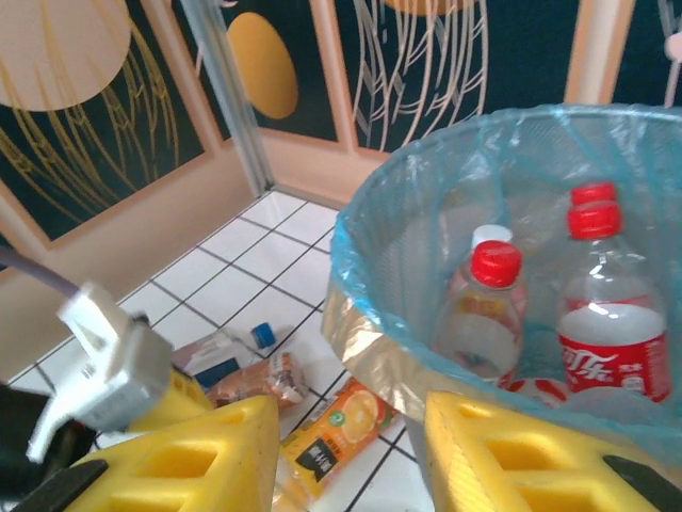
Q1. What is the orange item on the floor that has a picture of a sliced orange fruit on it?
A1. An orange-flavoured product package

Q2. How far is the point at (451, 444) from me, looking through this camera? Tell me briefly.
A2. The point at (451, 444) sits about 7 centimeters away.

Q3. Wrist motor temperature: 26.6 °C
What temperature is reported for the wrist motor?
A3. 26.6 °C

Q4. From where this photo was taken, how far away is the spot at (250, 373)? Tell me briefly.
A4. Estimated at 46 centimeters.

Q5. Find the distance between the point at (343, 37) and the camera. Tell me briefly.
A5. About 58 centimeters from the camera.

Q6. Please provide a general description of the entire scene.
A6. A yellow gripper is positioned above a white tiled floor, beside a bin fitted with a blue liner that holds several bottles, some with red caps. Several packaged items and a blue-capped bottle lie on the floor next to the bin. Behind them are dark panels with peach-coloured frames, decorated with rounded shapes and curving lines.

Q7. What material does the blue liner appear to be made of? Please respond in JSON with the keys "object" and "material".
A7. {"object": "blue liner", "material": "thin plastic"}

Q8. Can you see whether the point at (654, 170) or the point at (44, 350) is farther from the camera? Tell me briefly.
A8. The point at (44, 350) lies farther out.

